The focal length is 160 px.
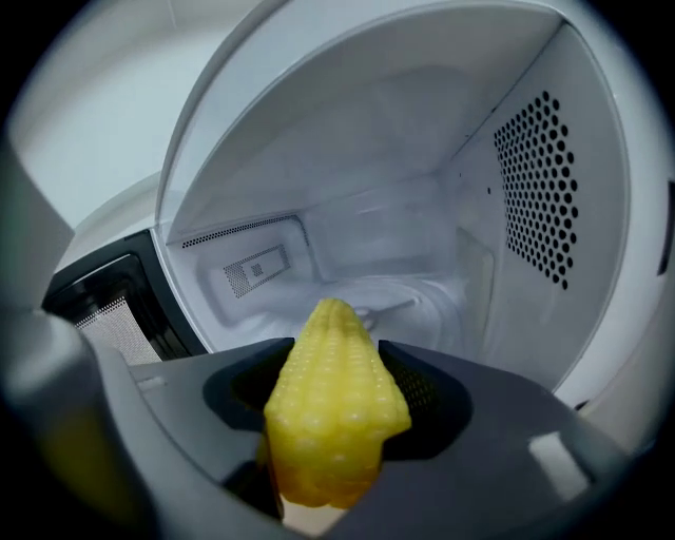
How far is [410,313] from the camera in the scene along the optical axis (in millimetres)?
197

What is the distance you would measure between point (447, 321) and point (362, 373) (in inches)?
5.87

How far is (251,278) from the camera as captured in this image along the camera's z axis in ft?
0.867

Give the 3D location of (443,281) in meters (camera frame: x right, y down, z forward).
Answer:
(0.169, 0.023, 0.228)

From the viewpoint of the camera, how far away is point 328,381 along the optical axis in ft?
0.203

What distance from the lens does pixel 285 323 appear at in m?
0.254

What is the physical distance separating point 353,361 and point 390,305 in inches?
6.73

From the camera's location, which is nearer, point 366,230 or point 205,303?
point 205,303

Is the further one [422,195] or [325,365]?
[422,195]

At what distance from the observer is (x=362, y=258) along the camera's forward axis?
1.084 feet

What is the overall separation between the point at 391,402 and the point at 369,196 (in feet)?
0.933

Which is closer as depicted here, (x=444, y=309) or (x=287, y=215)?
(x=444, y=309)

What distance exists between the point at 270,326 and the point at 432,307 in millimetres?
251

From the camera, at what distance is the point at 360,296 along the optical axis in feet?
0.888

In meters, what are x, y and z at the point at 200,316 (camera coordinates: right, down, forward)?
(-0.176, 0.065, 0.163)

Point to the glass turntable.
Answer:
(401, 306)

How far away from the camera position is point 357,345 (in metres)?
0.081

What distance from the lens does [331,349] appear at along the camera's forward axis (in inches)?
3.06
